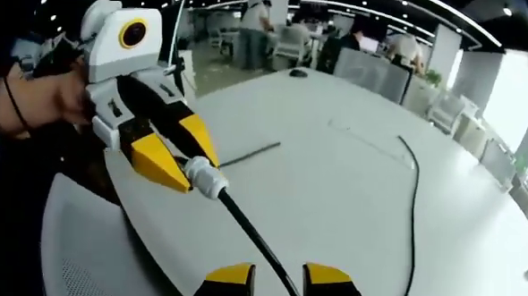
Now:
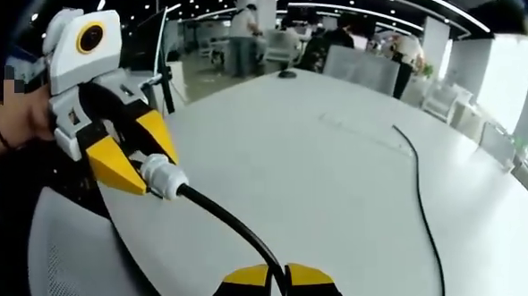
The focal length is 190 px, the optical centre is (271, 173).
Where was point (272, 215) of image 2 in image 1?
[280, 213]
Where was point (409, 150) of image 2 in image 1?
[411, 162]
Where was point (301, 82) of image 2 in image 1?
[311, 83]
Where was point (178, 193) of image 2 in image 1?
[218, 195]
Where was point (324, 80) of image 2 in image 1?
[334, 83]
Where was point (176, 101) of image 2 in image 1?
[187, 91]
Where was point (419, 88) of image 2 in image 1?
[426, 95]
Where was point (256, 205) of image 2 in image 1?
[265, 202]
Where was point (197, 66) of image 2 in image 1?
[206, 56]
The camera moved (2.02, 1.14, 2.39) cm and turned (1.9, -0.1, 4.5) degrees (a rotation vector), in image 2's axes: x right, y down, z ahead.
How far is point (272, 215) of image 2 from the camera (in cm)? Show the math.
Same point in image 1: (280, 213)
Lens distortion: small
Corrected for the turn = (280, 213) rotated by (-1.9, 0.1, -4.5) degrees = (284, 219)
Parallax in x = 284 - 272 = 12 px
Pixels from centre = 284 - 271 = 13 px
Depth = (focal length * move right - pixels from centre * move ahead) / parallax = (190 * 2.02 - 13 * 2.39) / 12 = (383.8 - 31.07) / 12 = 352.73 / 12 = 29.4 cm
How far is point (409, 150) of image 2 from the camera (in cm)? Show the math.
Same point in image 1: (411, 162)
Lens distortion: too large to triangulate
Depth by eye ≈ 45.6 cm
